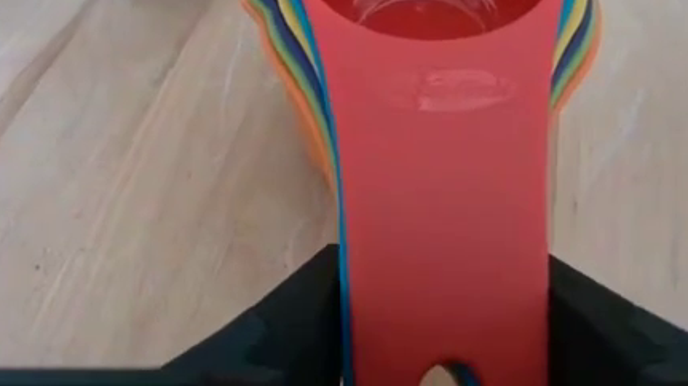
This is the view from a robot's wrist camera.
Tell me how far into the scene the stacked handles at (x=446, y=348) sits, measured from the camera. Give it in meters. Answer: 0.078 m
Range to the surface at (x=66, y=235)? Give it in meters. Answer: 0.158 m
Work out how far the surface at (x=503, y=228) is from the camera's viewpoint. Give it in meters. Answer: 0.079 m
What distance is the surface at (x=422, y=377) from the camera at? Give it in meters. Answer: 0.078 m
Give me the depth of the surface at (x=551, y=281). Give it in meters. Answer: 0.083 m
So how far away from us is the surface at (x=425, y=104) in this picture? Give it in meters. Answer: 0.084 m
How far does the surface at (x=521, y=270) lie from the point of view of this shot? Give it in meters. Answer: 0.078 m
